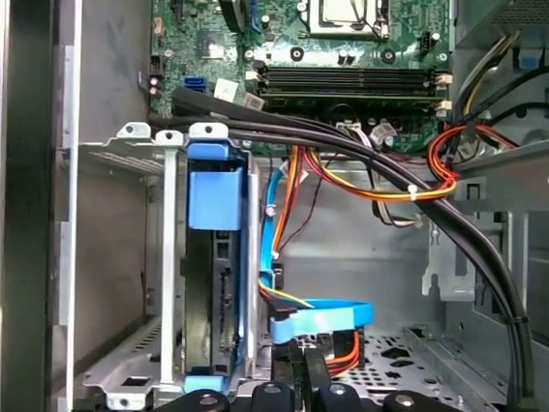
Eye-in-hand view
Estimate the distance from the camera to the disk at [219, 295]. Measure in cm. No need to be exact.
Answer: 18 centimeters
Estimate the distance from the camera to the surface at [199, 40]. Measure in cm. No need to be exact.
Answer: 31 centimeters
Estimate the distance from the camera to the surface at [330, 404]. Measure in cm. No need to be exact.
Answer: 10 centimeters
Estimate the distance from the camera to the surface at [452, 317]. Measure in cm. No need to be exact.
Answer: 30 centimeters
